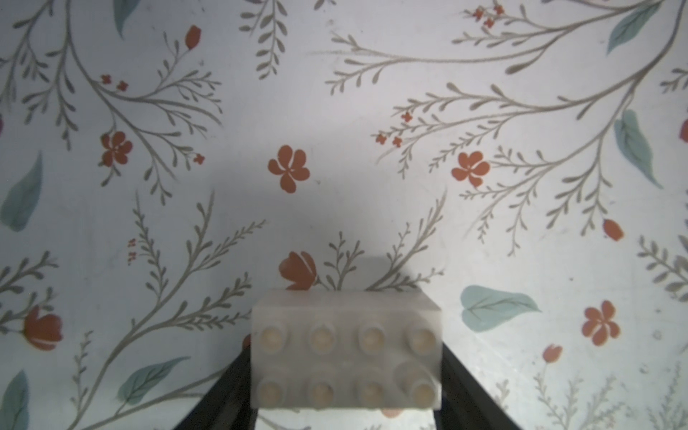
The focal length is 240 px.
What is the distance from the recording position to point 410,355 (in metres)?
0.078

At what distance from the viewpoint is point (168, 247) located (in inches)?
3.88

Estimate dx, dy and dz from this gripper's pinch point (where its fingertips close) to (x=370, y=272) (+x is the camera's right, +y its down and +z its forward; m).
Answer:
(0.011, -0.028, 0.004)

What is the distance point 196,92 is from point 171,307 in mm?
83

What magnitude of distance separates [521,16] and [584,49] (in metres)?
0.029

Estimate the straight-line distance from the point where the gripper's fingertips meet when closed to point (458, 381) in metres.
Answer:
0.041

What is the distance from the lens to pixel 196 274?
0.324ft

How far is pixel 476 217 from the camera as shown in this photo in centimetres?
10.0

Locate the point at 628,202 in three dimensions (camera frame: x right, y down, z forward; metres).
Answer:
(0.119, -0.005, 0.100)

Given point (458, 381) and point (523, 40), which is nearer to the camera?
point (458, 381)

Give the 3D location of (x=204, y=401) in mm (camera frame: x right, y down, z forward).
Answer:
(-38, 47, 65)

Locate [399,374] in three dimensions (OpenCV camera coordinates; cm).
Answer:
(1.8, 4.8, 7.7)

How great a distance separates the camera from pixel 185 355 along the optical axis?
9.9 cm

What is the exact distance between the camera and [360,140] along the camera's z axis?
9.9 cm

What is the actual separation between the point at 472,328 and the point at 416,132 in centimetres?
7.9

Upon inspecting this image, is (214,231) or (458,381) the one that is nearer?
(458,381)

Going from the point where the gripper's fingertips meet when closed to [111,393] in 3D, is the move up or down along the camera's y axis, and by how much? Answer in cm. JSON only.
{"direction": "down", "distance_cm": 1.8}

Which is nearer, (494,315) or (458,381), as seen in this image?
(458,381)

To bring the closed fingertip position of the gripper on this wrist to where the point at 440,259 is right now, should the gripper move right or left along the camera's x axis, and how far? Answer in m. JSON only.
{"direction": "right", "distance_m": 0.040}

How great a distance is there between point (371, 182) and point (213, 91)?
73 millimetres

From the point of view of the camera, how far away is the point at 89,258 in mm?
98

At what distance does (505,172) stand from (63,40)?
0.187 m

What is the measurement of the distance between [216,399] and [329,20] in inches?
5.07

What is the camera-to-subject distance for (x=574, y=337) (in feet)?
0.329

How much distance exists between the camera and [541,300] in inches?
3.94
